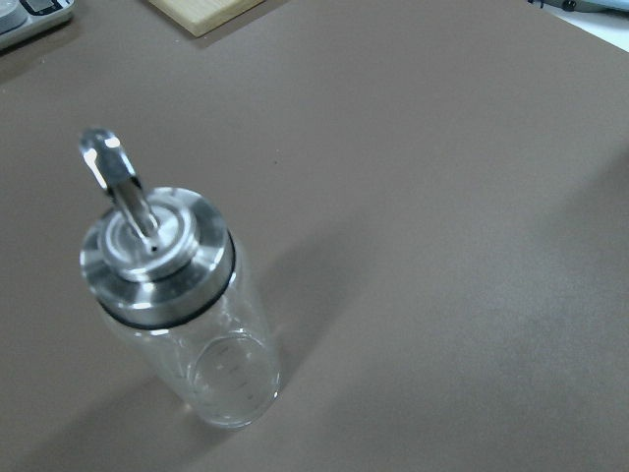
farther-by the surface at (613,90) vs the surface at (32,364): 11 cm
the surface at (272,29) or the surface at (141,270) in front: the surface at (141,270)
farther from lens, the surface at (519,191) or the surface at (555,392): the surface at (519,191)
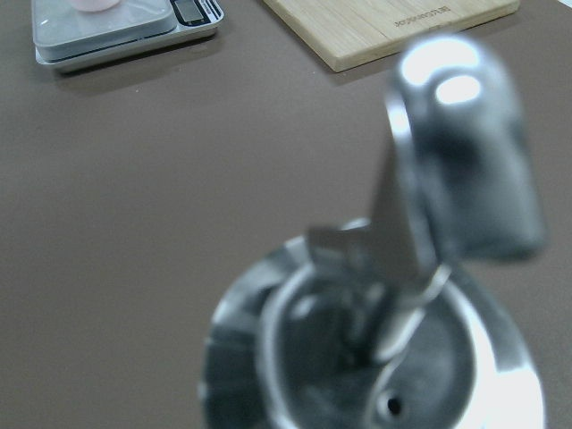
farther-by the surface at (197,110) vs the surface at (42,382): 15 cm
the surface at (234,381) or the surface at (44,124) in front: the surface at (234,381)
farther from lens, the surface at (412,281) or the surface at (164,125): the surface at (164,125)
